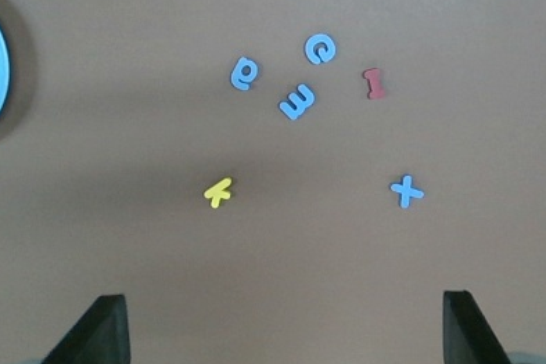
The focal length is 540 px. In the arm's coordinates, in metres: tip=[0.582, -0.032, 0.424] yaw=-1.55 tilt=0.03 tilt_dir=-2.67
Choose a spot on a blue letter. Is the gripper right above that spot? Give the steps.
Blue letter: at (301, 103)
Where the gripper would land: (303, 106)
Offset right in the picture ~ -0.002 m
Offset up in the picture ~ 0.004 m
Picture right, in the arm's axes = (cos(yaw), sin(yaw)) = (cos(-1.55), sin(-1.55)) = (0.021, -1.000)
Picture up, in the arm's axes = (-sin(yaw), cos(yaw)) = (1.000, 0.021)
Move = offset right * picture right + offset up * picture up = -0.002 * (0.021, -1.000) + 0.004 * (1.000, 0.021) = (0.004, 0.002) m
Target = tip + move = (0.582, -0.032) + (0.004, 0.002) = (0.586, -0.030) m
Length of the move = sqrt(0.004**2 + 0.002**2) = 0.004 m
Lined up (within 0.02 m)? 0.004 < 0.02, so yes
